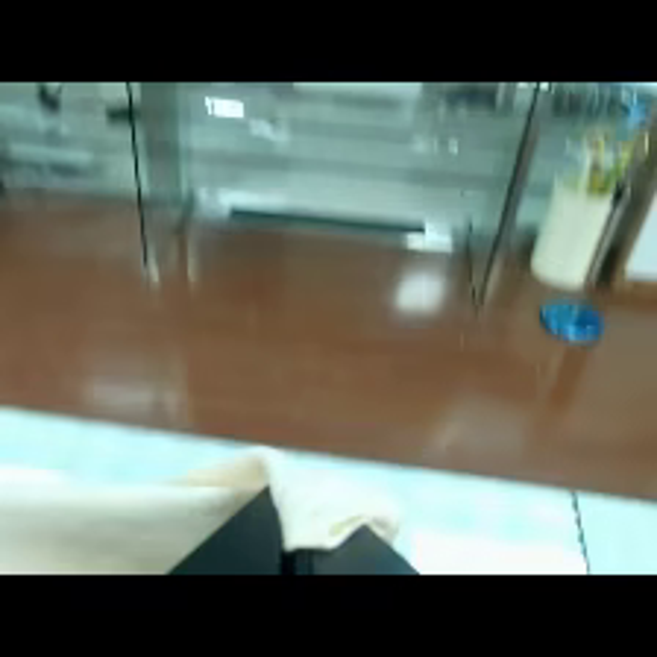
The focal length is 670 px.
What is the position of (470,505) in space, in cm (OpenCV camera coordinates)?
(25.0, 19.0, 90.6)

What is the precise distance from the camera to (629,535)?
0.885 metres

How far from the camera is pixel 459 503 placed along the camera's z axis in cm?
91.0

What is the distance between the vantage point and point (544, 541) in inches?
34.15

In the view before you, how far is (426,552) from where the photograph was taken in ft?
2.762

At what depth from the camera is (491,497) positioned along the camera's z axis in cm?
92.0

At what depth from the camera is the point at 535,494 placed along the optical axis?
927 millimetres

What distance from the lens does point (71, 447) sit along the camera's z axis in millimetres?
958

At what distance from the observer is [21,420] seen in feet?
3.261

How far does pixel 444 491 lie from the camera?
925 mm
